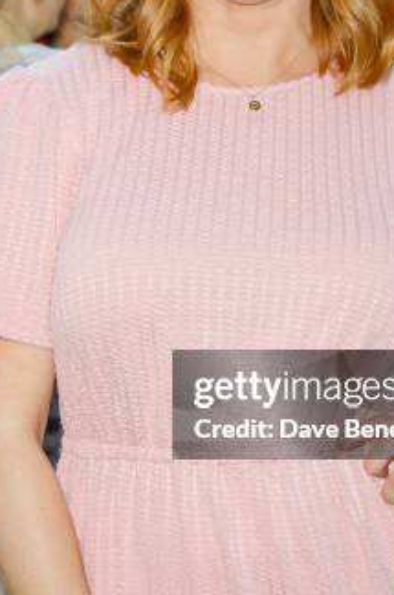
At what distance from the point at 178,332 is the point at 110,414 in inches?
5.3

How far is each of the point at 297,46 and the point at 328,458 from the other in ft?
1.83

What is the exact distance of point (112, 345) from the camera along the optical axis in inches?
92.0

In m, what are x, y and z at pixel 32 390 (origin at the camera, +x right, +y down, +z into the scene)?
(-0.19, 0.11, 2.35)

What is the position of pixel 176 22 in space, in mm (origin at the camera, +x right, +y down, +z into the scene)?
(-25, -343, 2573)

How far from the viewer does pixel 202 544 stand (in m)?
2.39

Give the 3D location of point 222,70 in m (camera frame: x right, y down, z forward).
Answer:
(0.03, -0.28, 2.58)

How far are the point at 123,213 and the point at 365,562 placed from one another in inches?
19.5

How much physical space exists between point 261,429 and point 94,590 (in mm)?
270

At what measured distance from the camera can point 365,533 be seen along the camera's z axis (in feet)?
7.93

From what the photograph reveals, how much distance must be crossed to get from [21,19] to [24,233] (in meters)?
1.69

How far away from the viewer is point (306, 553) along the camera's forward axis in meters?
2.40

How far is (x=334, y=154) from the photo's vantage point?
251 cm

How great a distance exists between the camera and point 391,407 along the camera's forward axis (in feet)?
7.99

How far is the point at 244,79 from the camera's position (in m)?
2.57

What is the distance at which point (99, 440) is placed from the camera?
242 cm

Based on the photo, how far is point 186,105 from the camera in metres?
2.50

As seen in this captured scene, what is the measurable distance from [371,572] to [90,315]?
0.45 meters
